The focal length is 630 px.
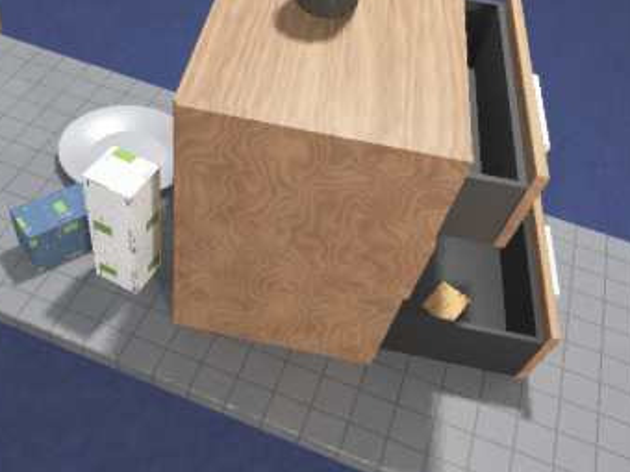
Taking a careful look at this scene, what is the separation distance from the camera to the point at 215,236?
697mm

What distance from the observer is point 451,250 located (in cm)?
100.0

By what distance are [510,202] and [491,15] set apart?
0.34 m

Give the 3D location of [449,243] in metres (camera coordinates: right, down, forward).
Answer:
(0.206, 0.013, 1.010)

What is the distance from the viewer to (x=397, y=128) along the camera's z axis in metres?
0.60

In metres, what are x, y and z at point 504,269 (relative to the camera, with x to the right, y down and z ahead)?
(0.281, 0.052, 0.977)

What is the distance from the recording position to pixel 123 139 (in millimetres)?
1055

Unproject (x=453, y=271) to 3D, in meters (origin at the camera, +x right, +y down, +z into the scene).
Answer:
(0.205, 0.055, 0.973)

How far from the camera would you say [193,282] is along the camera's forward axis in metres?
0.76

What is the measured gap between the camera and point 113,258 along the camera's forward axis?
2.687 ft

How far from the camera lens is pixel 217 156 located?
2.012 ft

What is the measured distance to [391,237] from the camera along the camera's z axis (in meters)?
0.67

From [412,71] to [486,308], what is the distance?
16.00 inches

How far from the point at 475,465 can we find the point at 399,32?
0.52 meters

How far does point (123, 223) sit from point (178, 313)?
0.14 m

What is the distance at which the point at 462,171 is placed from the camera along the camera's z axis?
23.54 inches
